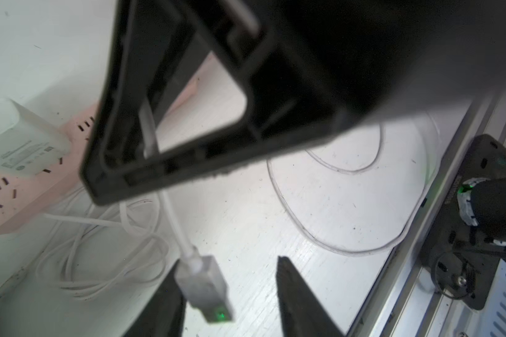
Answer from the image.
| fingertip-to-pink power strip located at <3, 200> lateral offset | left: 7.8 inches |
| end effector approach distance the pink power strip located at <3, 200> | 3.1 inches |
